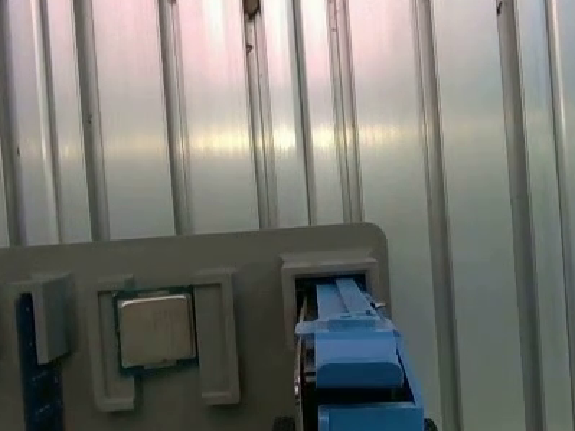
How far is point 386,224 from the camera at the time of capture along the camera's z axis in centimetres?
26.9

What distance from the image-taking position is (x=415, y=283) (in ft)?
0.881

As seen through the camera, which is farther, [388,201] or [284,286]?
[388,201]

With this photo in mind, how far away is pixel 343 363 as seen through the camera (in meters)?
0.114

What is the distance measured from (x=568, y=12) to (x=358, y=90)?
0.108 m

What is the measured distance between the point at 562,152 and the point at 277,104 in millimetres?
138

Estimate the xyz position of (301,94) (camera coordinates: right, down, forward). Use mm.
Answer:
(7, -57, 272)

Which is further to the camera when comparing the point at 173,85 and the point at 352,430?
the point at 173,85

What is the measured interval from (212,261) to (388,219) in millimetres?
84

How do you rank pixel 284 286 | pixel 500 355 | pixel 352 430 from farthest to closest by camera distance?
pixel 500 355
pixel 284 286
pixel 352 430

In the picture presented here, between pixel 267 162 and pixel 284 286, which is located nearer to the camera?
pixel 284 286

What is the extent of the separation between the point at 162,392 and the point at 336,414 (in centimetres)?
17.2

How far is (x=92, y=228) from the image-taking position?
0.275 m

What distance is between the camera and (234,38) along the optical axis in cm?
27.3

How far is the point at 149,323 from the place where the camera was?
255mm

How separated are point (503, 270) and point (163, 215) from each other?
163 millimetres

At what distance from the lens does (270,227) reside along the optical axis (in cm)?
27.1

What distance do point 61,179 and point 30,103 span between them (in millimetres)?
39

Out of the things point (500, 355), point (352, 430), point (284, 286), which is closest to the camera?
point (352, 430)

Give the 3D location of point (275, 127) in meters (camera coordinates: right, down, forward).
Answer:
(-0.005, -0.041, 0.272)

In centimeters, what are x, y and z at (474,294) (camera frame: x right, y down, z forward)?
(8.9, 3.8, 26.8)

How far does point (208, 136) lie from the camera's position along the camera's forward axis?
0.273 m

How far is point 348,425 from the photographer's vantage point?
0.112m
